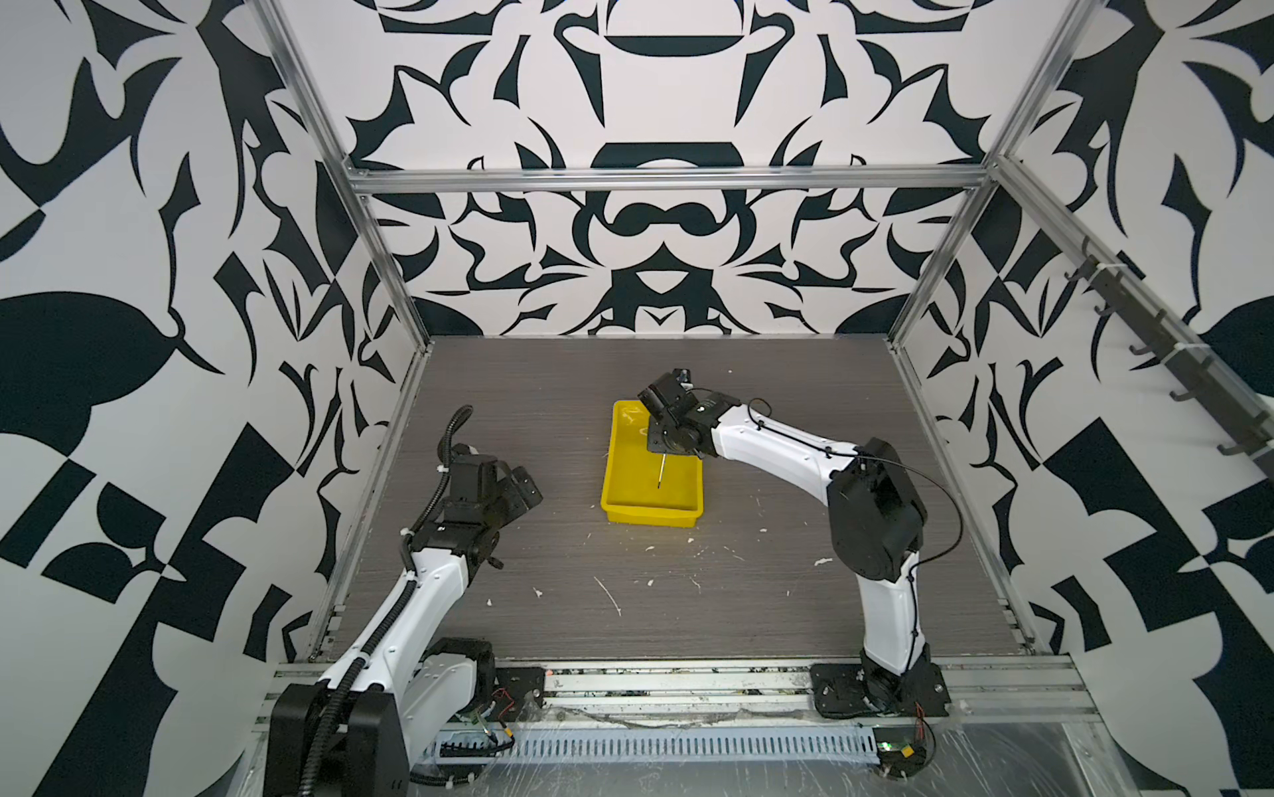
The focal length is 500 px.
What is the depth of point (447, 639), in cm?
68.7
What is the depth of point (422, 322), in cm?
124.4
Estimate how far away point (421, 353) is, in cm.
126.6
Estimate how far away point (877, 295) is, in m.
1.196
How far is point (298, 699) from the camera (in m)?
0.407
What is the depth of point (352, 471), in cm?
99.7
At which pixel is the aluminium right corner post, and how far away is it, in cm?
(968, 214), 99.6 cm
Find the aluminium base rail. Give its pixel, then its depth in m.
(999, 689), 0.766 m
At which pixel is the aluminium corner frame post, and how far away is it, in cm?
(387, 267), 109.4 cm
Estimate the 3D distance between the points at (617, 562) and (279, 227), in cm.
77.7
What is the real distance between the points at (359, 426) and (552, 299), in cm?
49.6
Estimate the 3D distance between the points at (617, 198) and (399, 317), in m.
0.592
